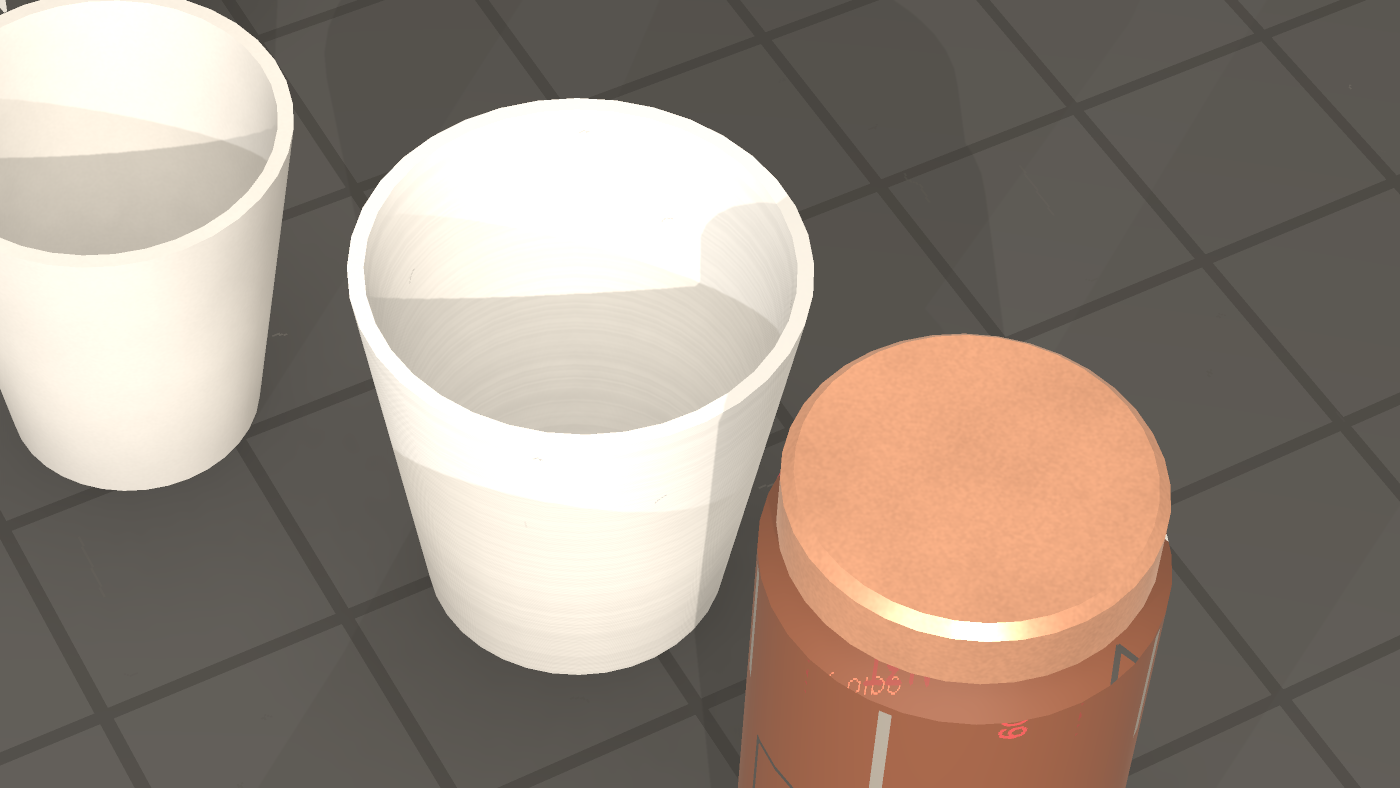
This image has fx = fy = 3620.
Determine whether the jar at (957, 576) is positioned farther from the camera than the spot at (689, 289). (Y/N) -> N
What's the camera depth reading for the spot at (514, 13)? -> Close to 81.5 cm.
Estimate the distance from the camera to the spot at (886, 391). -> 57.0 cm or so.
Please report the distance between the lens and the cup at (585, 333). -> Depth: 71.4 cm.
